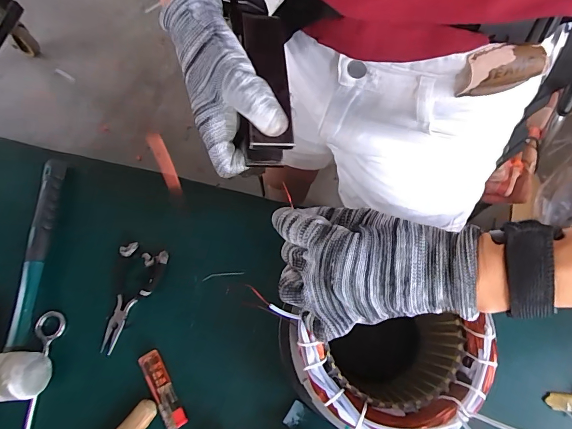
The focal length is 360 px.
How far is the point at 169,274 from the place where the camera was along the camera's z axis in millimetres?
454

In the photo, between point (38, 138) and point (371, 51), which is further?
point (38, 138)

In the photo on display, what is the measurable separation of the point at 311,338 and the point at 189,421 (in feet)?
0.754

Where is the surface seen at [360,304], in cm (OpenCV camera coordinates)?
(4.8, 5.7, 22.9)

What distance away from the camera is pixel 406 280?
220 millimetres

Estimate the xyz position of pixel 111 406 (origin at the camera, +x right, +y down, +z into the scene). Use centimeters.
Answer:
(-18.8, 20.7, 40.0)

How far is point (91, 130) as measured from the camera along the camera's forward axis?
1320 millimetres

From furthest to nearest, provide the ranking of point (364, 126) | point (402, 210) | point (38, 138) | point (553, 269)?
point (38, 138) > point (402, 210) > point (364, 126) > point (553, 269)

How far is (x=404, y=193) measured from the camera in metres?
0.466

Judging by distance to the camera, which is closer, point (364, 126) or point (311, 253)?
point (311, 253)

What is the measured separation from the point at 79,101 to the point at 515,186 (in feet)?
4.708

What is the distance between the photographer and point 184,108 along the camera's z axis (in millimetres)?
1400

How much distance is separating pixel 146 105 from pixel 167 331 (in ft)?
3.758

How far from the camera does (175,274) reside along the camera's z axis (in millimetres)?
458

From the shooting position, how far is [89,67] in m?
1.462

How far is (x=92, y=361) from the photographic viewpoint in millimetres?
424

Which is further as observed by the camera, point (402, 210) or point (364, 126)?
point (402, 210)

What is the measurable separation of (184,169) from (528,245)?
1.249 m

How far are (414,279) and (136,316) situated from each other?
344mm

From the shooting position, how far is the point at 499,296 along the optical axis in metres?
0.211

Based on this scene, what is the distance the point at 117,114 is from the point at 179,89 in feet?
0.790

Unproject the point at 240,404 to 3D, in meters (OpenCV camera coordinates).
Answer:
(-0.050, 0.212, 0.409)

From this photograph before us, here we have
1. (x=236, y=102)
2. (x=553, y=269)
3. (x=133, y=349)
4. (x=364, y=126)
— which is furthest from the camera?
(x=133, y=349)
